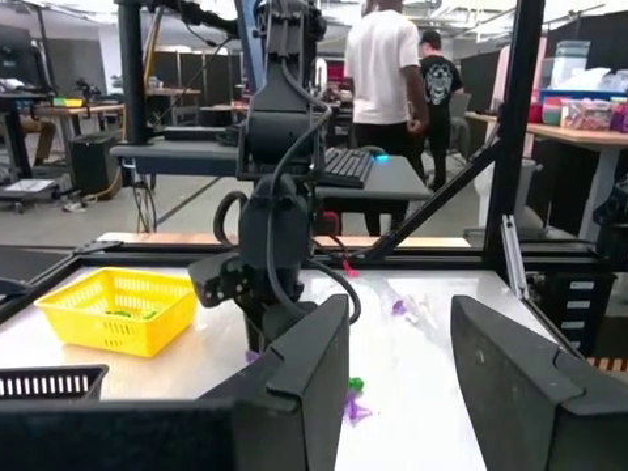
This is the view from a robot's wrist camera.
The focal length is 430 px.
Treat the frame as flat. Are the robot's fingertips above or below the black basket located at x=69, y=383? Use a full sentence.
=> The robot's fingertips appear above the black basket located at x=69, y=383 in the frame.
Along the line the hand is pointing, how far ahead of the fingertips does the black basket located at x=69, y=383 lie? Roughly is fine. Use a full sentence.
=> Depth-wise, along the approach, the black basket lies in front of the fingers by 21 cm.
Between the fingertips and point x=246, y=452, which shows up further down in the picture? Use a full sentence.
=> Point x=246, y=452 is further down in the picture.
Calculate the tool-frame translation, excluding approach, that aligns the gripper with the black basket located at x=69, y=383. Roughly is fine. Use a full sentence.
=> The in-plane displacement from the gripper axis to the black basket located at x=69, y=383 amounts to 28 cm left and 20 cm down.
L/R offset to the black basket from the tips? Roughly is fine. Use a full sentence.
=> The off-center distance of the black basket from the gripper centerline is 28 cm left.
